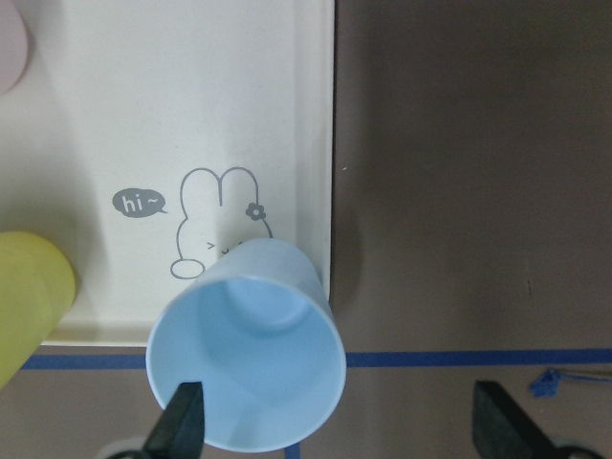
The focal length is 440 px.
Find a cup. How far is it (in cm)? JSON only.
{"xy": [250, 330], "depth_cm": 25.0}
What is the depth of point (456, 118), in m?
0.227
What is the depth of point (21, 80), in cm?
22.2
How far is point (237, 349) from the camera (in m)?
0.232
